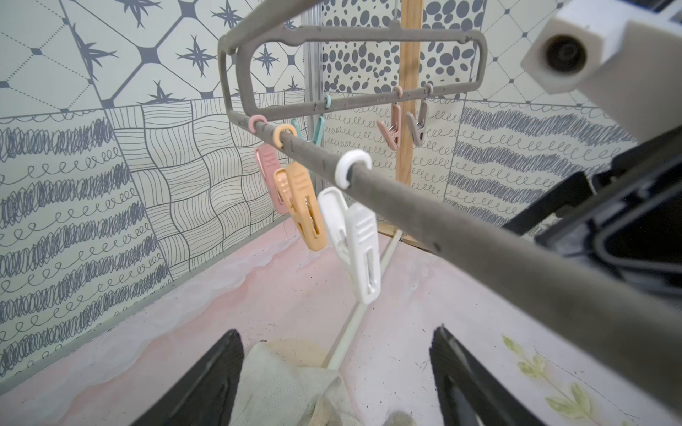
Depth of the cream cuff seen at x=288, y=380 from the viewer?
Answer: 9.7 in
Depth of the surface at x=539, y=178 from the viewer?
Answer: 15.6 in
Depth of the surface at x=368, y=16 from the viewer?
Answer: 18.1 in
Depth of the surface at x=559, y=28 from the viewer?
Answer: 4.5 in
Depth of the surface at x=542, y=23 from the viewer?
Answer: 12.9 in
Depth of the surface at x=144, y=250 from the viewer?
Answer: 14.9 in
